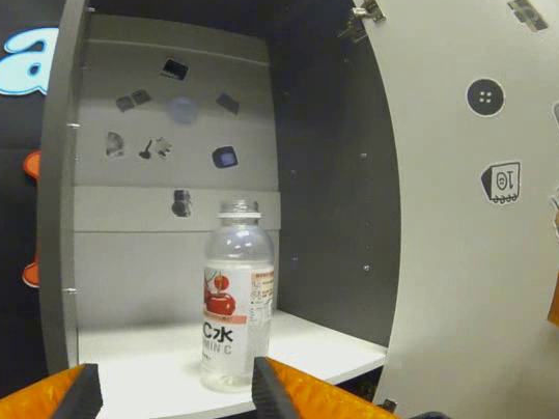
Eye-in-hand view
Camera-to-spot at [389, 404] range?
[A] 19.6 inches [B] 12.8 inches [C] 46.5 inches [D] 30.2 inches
B

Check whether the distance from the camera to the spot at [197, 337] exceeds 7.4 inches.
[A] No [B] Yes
B

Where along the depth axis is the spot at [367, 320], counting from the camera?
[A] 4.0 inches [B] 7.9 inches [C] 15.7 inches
C

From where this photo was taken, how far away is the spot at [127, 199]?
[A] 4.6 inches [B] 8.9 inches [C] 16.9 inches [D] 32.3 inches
C

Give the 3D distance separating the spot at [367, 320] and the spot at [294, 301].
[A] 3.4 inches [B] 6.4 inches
B

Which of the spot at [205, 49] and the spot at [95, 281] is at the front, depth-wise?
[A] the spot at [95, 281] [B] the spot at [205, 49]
A

